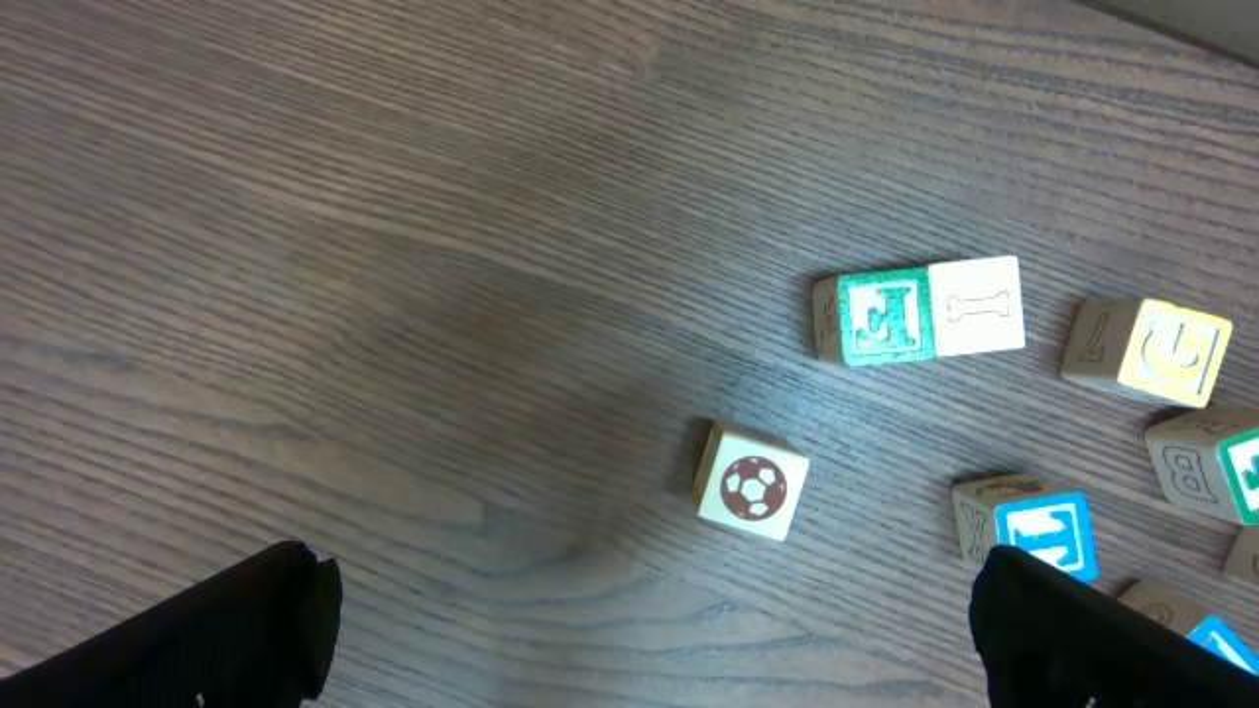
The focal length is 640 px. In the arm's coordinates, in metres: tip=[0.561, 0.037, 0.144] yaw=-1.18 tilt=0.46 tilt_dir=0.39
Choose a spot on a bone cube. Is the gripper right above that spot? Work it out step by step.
Bone cube: pixel (978, 307)
Spot straight below the gripper: (628, 445)
Gap right in the picture: about 0.114 m
Gap up in the picture: about 0.050 m
Picture right, in the arm's axes = (cos(yaw), sin(yaw)) = (cos(-1.18), sin(-1.18)) = (0.381, -0.925)
Picture up, in the arm's axes = (-sin(yaw), cos(yaw)) = (0.925, 0.381)
Move = gap right * picture right + gap up * picture up = 0.114 * (0.381, -0.925) + 0.050 * (0.925, 0.381) = (0.090, -0.086) m
Goal = tip + move = (0.561, 0.037) + (0.090, -0.086) = (0.651, -0.049) m
Length of the move = sqrt(0.090^2 + (-0.086)^2) = 0.124 m
Lined up (within 0.02 m)? 0.124 >= 0.02, so no
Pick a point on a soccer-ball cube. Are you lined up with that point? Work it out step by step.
Soccer-ball cube: pixel (748, 482)
Spot straight below the gripper: (628, 445)
Gap right in the picture: about 0.039 m
Gap up in the picture: about -0.007 m
Picture right, in the arm's axes = (cos(yaw), sin(yaw)) = (cos(-1.18), sin(-1.18)) = (0.381, -0.925)
Picture up, in the arm's axes = (-sin(yaw), cos(yaw)) = (0.925, 0.381)
Move = gap right * picture right + gap up * picture up = 0.039 * (0.381, -0.925) + (-0.007) * (0.925, 0.381) = (0.008, -0.039) m
Goal = tip + move = (0.561, 0.037) + (0.008, -0.039) = (0.569, -0.002) m
Length of the move = sqrt(0.008^2 + (-0.039)^2) = 0.040 m
Lined up (within 0.02 m)? 0.040 >= 0.02, so no
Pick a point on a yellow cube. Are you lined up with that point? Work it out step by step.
Yellow cube: pixel (1151, 351)
Spot straight below the gripper: (628, 445)
Gap right in the picture: about 0.172 m
Gap up in the picture: about 0.036 m
Picture right, in the arm's axes = (cos(yaw), sin(yaw)) = (cos(-1.18), sin(-1.18)) = (0.381, -0.925)
Picture up, in the arm's axes = (-sin(yaw), cos(yaw)) = (0.925, 0.381)
Move = gap right * picture right + gap up * picture up = 0.172 * (0.381, -0.925) + 0.036 * (0.925, 0.381) = (0.099, -0.145) m
Goal = tip + move = (0.561, 0.037) + (0.099, -0.145) = (0.660, -0.108) m
Length of the move = sqrt(0.099^2 + (-0.145)^2) = 0.176 m
Lined up (within 0.02 m)? 0.176 >= 0.02, so no
